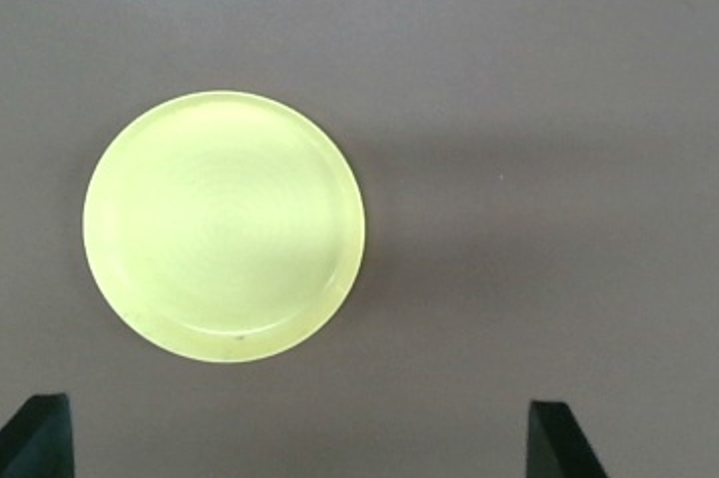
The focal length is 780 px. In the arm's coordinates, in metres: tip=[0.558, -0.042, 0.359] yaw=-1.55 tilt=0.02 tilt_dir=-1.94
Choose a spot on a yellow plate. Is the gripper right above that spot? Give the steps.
Yellow plate: pixel (225, 217)
Spot straight below the gripper: (325, 159)
Gap right in the image ≈ -0.070 m
Gap up in the image ≈ -0.041 m
Image right, in the arm's axes = (cos(yaw), sin(yaw)) = (cos(-1.55), sin(-1.55)) = (0.021, -1.000)
Image up, in the arm's axes = (-sin(yaw), cos(yaw)) = (1.000, 0.021)
Move = gap right × image right + gap up × image up = -0.070 × (0.021, -1.000) + (-0.041) × (1.000, 0.021) = (-0.042, 0.069) m
Target = tip + move = (0.558, -0.042) + (-0.042, 0.069) = (0.516, 0.027) m
Distance to move = √((-0.042)² + 0.069²) = 0.081 m
Lined up (within 0.02 m)? 0.081 ≥ 0.02, so no
